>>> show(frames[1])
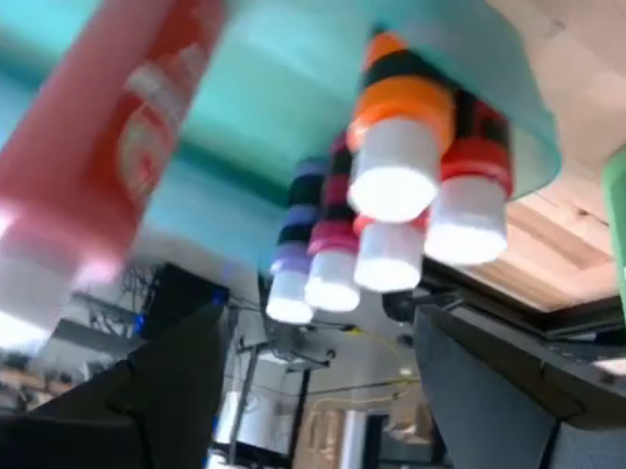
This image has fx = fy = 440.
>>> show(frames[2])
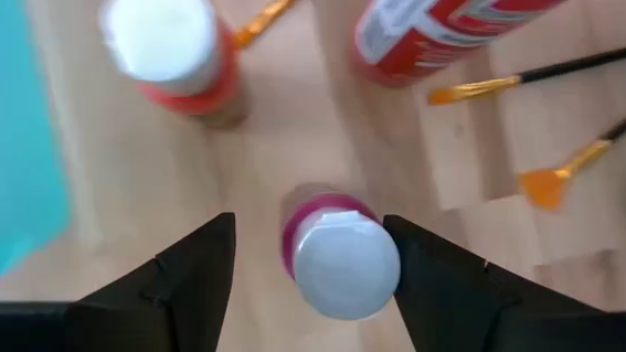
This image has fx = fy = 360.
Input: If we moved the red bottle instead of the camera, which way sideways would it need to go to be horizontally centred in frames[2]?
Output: Left
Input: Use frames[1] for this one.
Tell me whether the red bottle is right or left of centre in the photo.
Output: Left
